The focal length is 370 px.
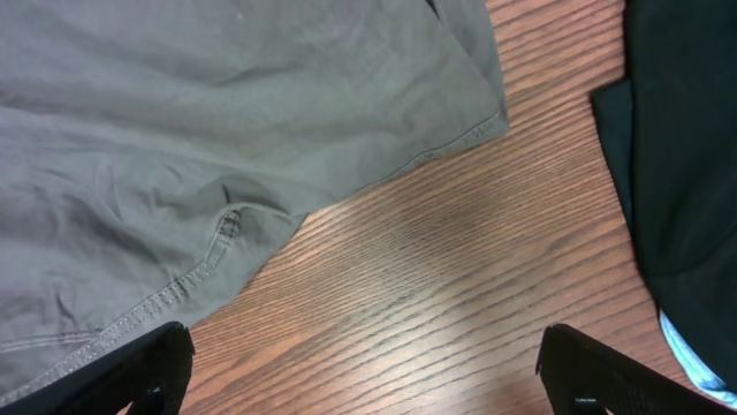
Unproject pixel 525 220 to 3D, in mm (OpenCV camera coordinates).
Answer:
(102, 9, 236)

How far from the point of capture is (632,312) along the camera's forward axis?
241 mm

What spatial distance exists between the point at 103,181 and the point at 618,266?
349mm

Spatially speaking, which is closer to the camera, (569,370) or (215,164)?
(569,370)

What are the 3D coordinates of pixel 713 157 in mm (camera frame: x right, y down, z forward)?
(196, -27, 208)

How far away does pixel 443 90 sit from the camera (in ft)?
0.735

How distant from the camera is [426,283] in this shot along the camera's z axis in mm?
251

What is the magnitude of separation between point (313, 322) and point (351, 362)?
0.134 ft

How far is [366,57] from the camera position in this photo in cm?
22.4

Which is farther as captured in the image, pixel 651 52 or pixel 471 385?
pixel 471 385

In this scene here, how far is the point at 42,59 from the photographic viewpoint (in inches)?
9.61

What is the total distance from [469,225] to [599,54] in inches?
4.84

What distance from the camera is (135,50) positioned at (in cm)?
23.7

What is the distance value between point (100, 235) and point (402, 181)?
0.219 meters

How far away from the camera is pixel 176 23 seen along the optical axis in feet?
0.758

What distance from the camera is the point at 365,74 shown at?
0.227 meters

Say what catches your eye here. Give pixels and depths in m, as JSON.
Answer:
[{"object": "stitched hem", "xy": [173, 293], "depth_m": 0.271}]

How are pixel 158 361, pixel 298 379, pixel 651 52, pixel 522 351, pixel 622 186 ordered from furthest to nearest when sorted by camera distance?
pixel 298 379, pixel 522 351, pixel 622 186, pixel 651 52, pixel 158 361
